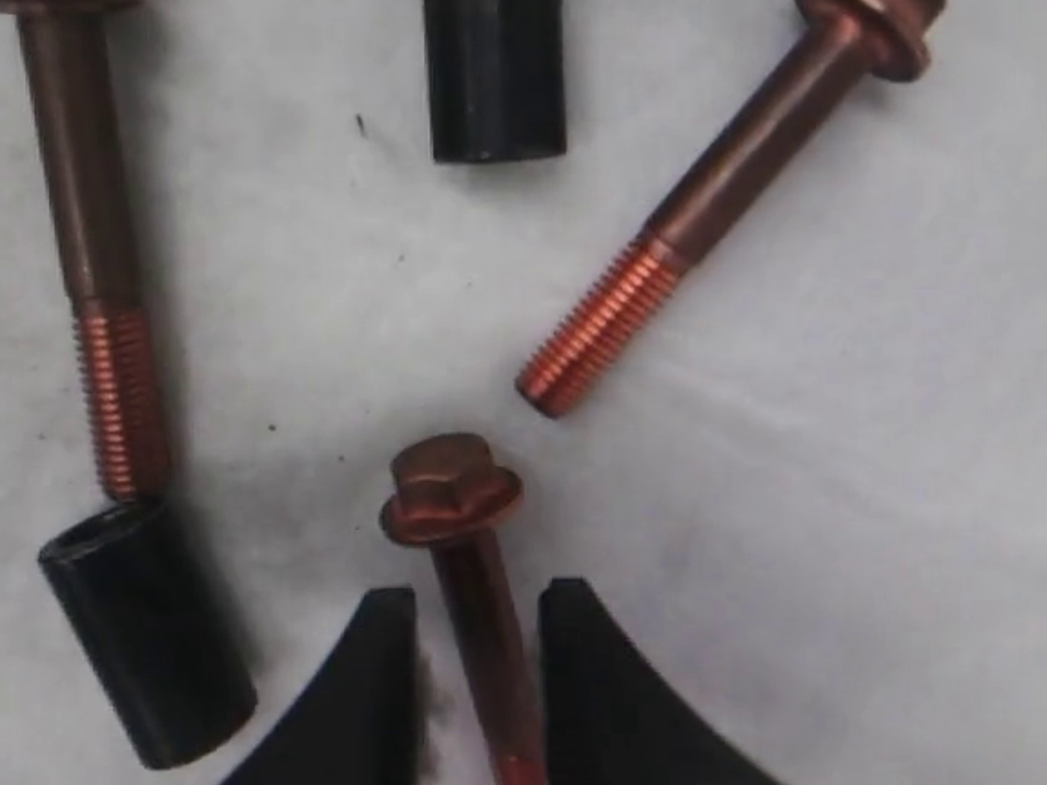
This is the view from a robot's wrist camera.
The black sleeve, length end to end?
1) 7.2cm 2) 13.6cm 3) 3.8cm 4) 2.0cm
3)
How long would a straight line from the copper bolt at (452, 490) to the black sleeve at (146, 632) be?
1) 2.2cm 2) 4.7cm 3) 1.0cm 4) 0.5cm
2)
